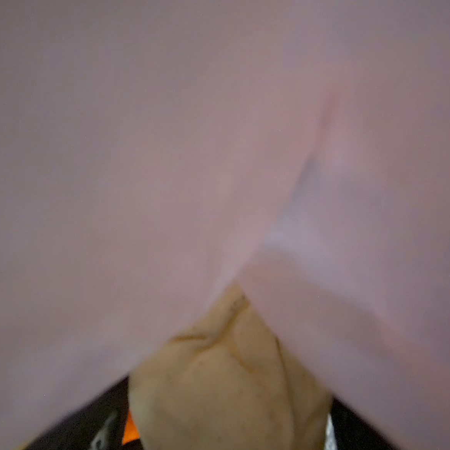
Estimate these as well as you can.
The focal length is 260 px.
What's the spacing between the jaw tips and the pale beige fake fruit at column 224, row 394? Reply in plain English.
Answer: The distance from the fingertips to the pale beige fake fruit at column 224, row 394 is 2.8 cm.
